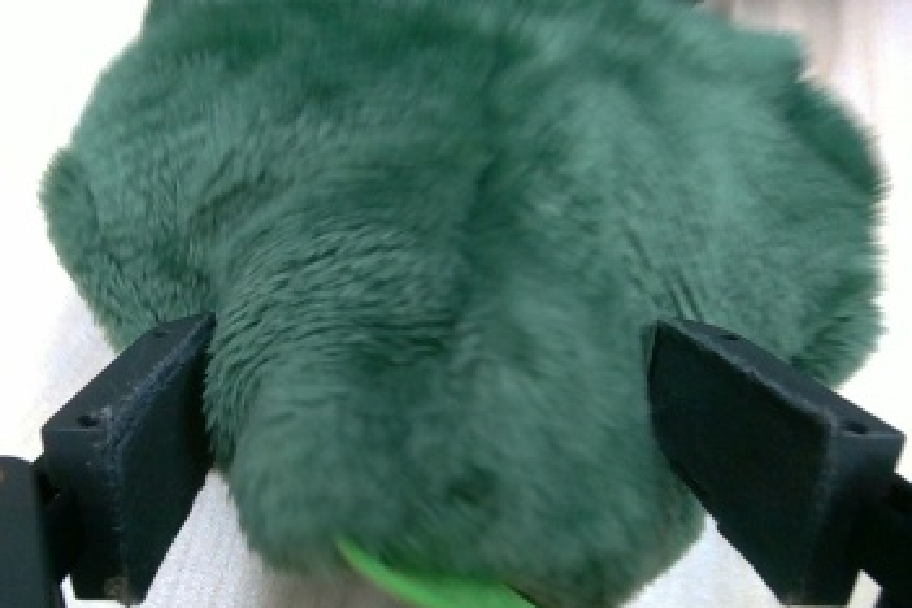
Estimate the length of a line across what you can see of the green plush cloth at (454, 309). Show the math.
Actual span ≈ 13.4 cm
Opposite edges: (92, 309), (874, 309)
Span in pixels = 874 - 92 = 782 px
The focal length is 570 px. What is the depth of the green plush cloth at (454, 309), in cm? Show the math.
Depth = focal length * actual span / span in pixels = 570 * 13.4 / 782 = 9.8 cm
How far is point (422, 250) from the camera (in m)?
0.09
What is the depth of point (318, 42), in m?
0.10
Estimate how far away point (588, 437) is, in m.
0.08
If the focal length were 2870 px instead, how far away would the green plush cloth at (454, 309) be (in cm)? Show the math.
Depth = focal length * actual span / span in pixels = 2870 * 13.4 / 782 = 49.2 cm
